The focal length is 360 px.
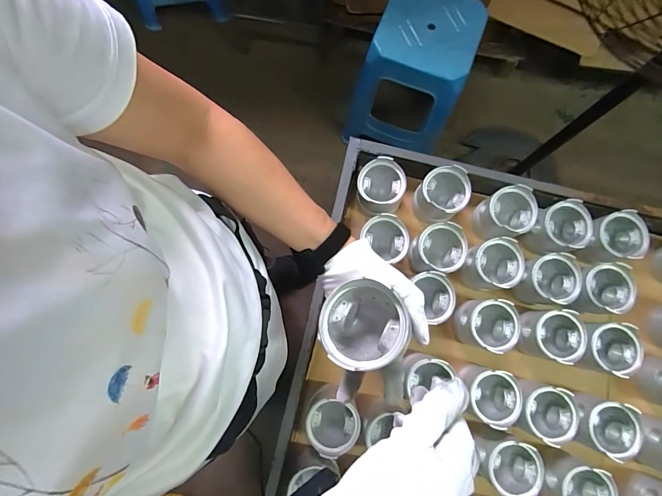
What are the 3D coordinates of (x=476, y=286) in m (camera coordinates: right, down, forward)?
(0.271, 0.071, 0.663)

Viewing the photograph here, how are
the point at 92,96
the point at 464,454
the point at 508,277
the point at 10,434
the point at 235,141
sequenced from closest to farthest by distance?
the point at 10,434 < the point at 92,96 < the point at 464,454 < the point at 235,141 < the point at 508,277

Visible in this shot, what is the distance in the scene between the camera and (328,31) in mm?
1400

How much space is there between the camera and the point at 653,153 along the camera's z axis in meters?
1.409

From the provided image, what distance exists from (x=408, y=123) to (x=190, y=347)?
1313mm

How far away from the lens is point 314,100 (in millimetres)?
1420

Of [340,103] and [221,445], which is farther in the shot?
[340,103]

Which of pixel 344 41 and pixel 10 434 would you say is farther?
pixel 344 41

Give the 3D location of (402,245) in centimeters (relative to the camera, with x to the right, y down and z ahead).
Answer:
(12.4, -0.5, 61.9)

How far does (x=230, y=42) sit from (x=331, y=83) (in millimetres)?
422

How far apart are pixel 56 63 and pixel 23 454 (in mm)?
192

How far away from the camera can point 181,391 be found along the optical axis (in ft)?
0.931

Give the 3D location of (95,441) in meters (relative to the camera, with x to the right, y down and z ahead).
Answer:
(-0.123, 0.101, 0.187)

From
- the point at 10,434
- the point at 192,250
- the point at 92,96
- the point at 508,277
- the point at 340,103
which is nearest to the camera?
the point at 10,434

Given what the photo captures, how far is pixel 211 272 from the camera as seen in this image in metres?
0.309

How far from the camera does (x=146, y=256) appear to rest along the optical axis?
0.714 ft

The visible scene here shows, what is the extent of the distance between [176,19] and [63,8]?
4.785ft

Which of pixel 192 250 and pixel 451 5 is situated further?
pixel 451 5

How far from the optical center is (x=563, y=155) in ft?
4.942

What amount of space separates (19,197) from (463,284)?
654 millimetres

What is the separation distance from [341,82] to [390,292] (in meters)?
1.330

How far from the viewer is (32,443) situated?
16.3cm

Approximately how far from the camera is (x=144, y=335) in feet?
0.696
